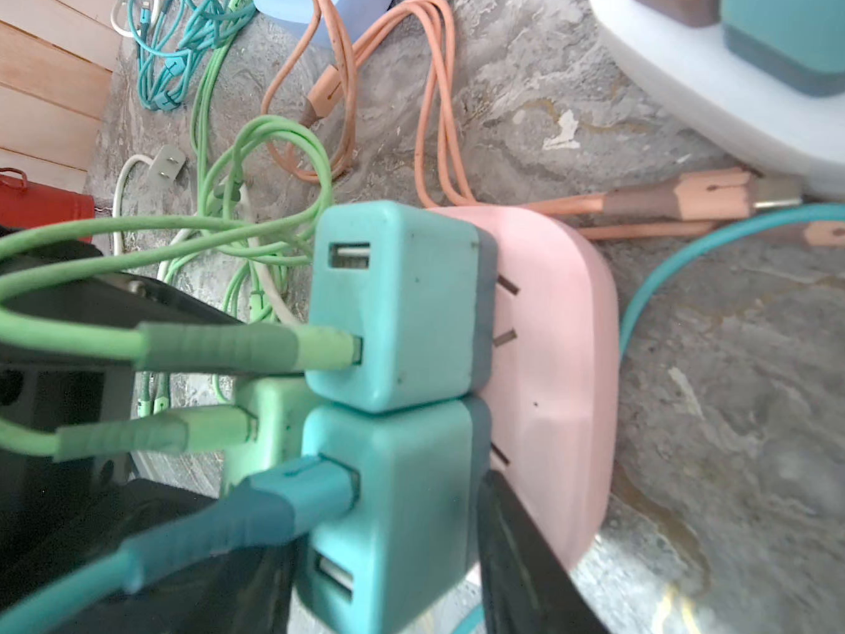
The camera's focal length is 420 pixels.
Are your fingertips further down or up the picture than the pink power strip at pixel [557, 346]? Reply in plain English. The fingertips are further down in the picture.
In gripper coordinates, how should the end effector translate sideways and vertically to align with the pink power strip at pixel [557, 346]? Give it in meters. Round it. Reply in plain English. The in-plane displacement from the gripper axis to the pink power strip at pixel [557, 346] amounts to 0.05 meters right and 0.02 meters up.
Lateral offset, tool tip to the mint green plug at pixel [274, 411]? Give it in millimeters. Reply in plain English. The TCP must translate sideways to align with the mint green plug at pixel [274, 411], by 24 millimeters left.
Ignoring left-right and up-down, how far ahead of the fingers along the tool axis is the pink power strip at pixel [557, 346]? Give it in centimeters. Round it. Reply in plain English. Measured along the approach axis, the fingertips are short of the pink power strip at pixel [557, 346] by 2 centimeters.
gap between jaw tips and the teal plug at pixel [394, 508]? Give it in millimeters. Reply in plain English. Straight-line range from the fingertips to the teal plug at pixel [394, 508]: 17 millimeters.
